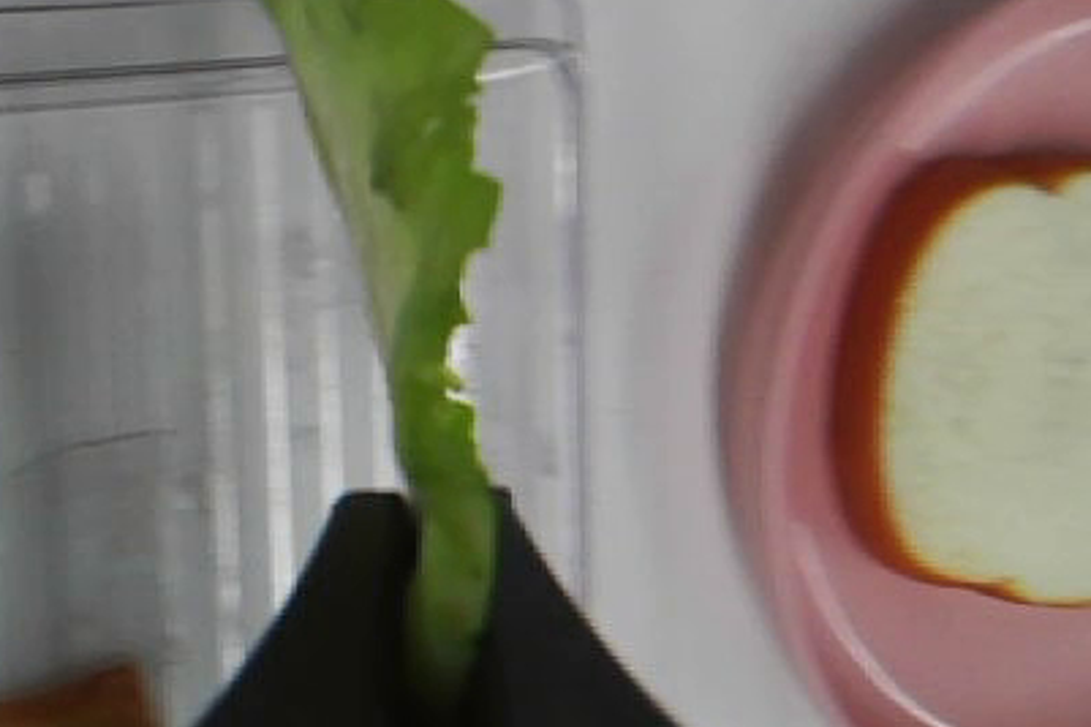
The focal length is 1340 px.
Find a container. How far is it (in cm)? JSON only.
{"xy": [85, 401], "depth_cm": 26.5}
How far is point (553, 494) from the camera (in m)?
0.296
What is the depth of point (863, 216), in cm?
30.0
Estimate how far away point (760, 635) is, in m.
0.315
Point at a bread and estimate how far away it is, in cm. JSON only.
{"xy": [1059, 398], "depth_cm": 29.4}
